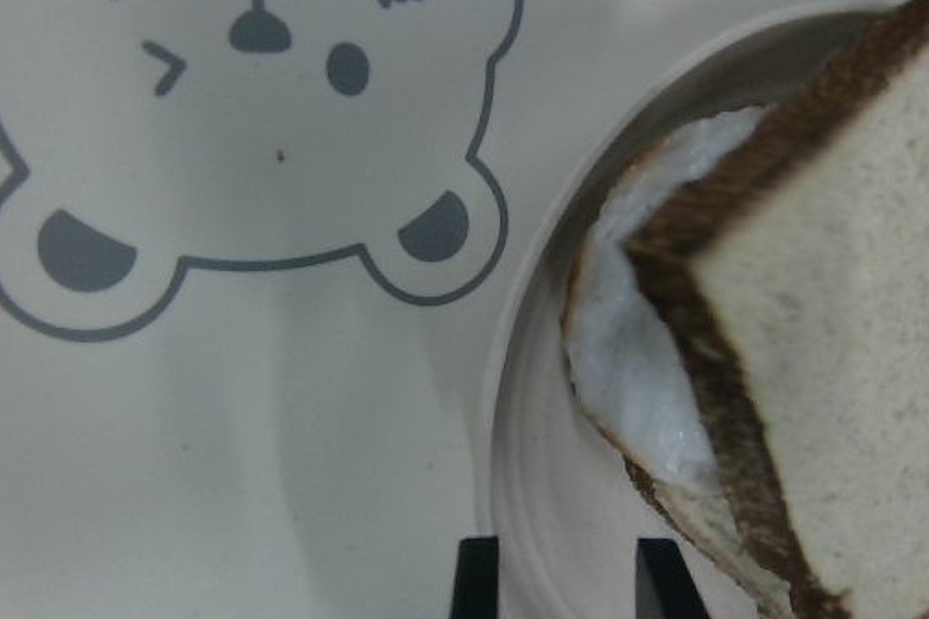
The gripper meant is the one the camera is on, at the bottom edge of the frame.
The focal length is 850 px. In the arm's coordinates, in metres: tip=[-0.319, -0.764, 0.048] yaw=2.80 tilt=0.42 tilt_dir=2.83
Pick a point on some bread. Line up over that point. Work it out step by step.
Bread: pixel (836, 281)
Going straight down, the gripper lands at: (499, 534)
Offset right in the image ~ 0.045 m
Offset up in the image ~ 0.058 m
Image right, in the arm's axes = (cos(yaw), sin(yaw)) = (cos(2.80), sin(2.80)) = (-0.942, 0.335)
Image up, in the arm's axes = (-sin(yaw), cos(yaw)) = (-0.335, -0.942)
Move = offset right * image right + offset up * image up = 0.045 * (-0.942, 0.335) + 0.058 * (-0.335, -0.942) = (-0.062, -0.040) m
Target = tip + move = (-0.319, -0.764) + (-0.062, -0.040) = (-0.381, -0.804) m
Length of the move = sqrt((-0.062)**2 + (-0.040)**2) = 0.074 m
Lined up before moving (within 0.02 m)? 0.074 >= 0.02, so no
